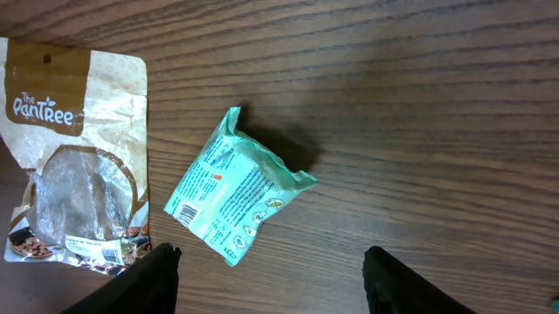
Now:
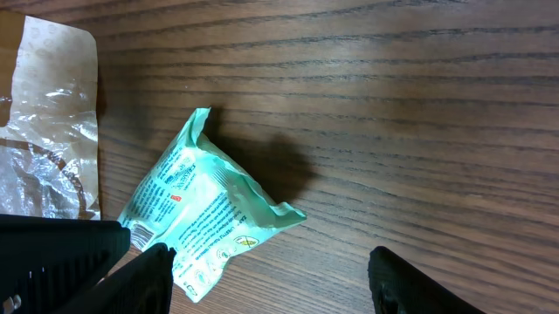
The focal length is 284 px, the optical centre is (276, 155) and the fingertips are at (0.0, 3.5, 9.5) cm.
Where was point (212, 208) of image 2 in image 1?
[247, 180]
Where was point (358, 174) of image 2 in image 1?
[353, 147]
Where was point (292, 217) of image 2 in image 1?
[307, 181]
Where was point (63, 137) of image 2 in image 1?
[121, 141]
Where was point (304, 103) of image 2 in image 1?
[309, 97]
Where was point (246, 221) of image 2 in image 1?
[274, 186]
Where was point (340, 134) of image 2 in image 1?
[337, 118]
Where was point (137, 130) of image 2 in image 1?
[179, 130]
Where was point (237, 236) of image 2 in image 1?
[267, 199]
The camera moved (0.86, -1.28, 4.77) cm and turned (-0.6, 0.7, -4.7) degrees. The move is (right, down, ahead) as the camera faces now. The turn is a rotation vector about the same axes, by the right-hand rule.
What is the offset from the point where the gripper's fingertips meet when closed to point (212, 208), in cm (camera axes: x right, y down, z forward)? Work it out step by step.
Match in image 1: (247, 180)
Lens distortion: small
With the camera's turn undone = (247, 180) rotated by (0.6, -0.7, 4.7) degrees = (242, 174)
Shift in y = 174 - 208 = -34 px
Pixels from centre = 174 - 155 = 19 px
Depth = (focal length * move down - pixels from centre * move ahead) / shift = (284 * (-1.28) - 19 * 4.77) / (-34) = (-363.52 - 90.63) / (-34) = -454.15 / (-34) = 13.4 cm
Right of the camera = (x - centre x) * depth / focal length = (212 - 276) * 13.4 / 284 = -3.0 cm
Down from the camera = (y - centre y) * depth / focal length = (208 - 155) * 13.4 / 284 = 2.5 cm
From the fingertips = (right, down, depth) - fingertips = (-3.0, 2.5, 13.4) - (0.0, 3.5, 9.5) = (-3.0, -1.0, 3.9) cm
Between the fingers? no
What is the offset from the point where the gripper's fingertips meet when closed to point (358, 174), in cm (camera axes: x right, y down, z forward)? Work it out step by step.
Match in image 1: (353, 147)
Lens distortion: small
With the camera's turn undone = (353, 147) rotated by (0.6, -0.7, 4.7) degrees = (350, 150)
Shift in y = 150 - 174 = -24 px
Pixels from centre = 150 - 155 = -5 px
Depth = (focal length * move down - pixels from centre * move ahead) / shift = (284 * (-1.28) - (-5) * 4.77) / (-24) = (-363.52 - (-23.85)) / (-24) = -339.67 / (-24) = 14.2 cm
Right of the camera = (x - centre x) * depth / focal length = (358 - 276) * 14.2 / 284 = 4.1 cm
Down from the camera = (y - centre y) * depth / focal length = (174 - 155) * 14.2 / 284 = 1.0 cm
From the fingertips = (right, down, depth) - fingertips = (4.1, 1.0, 14.2) - (0.0, 3.5, 9.5) = (4.1, -2.5, 4.7) cm
Between the fingers? no
